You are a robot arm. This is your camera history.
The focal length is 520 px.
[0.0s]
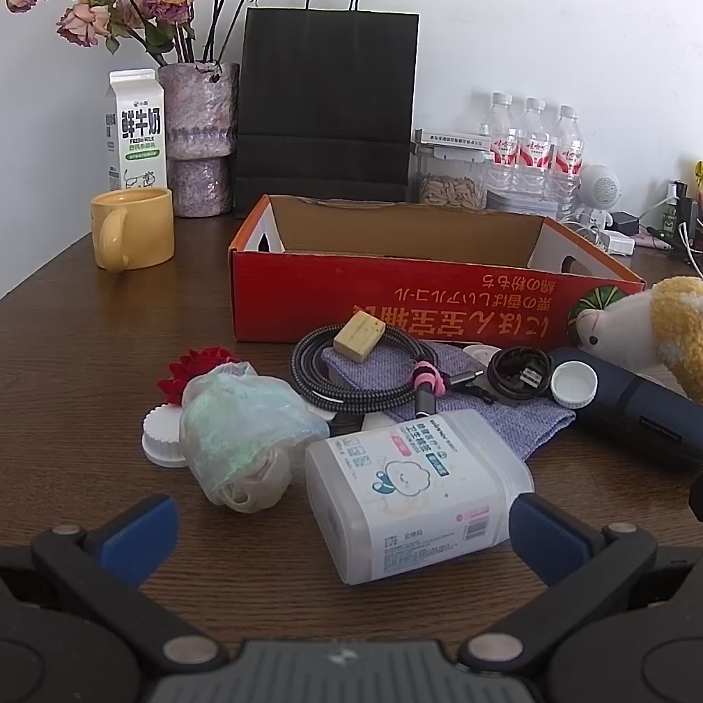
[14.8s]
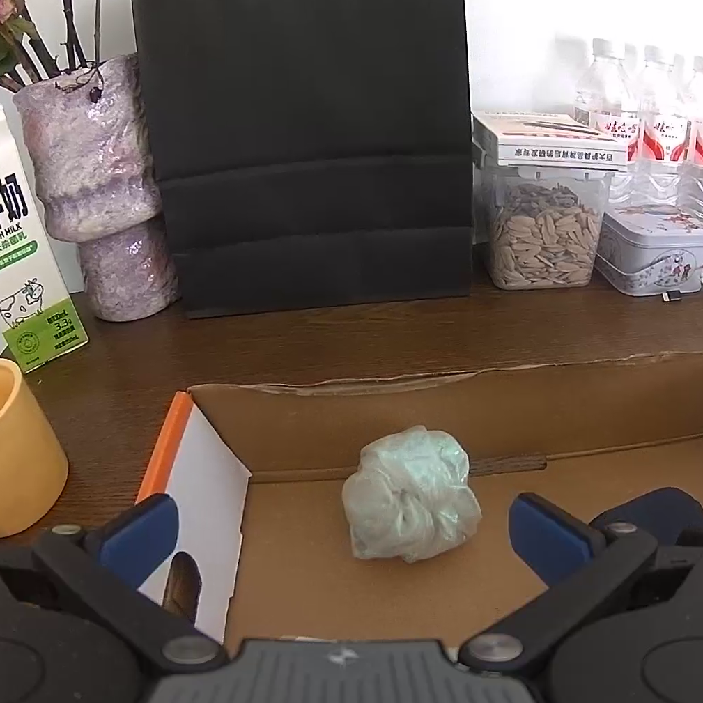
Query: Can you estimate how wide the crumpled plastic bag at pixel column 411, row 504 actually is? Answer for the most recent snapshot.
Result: 56 mm
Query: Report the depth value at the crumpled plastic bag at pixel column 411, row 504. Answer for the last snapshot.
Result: 216 mm
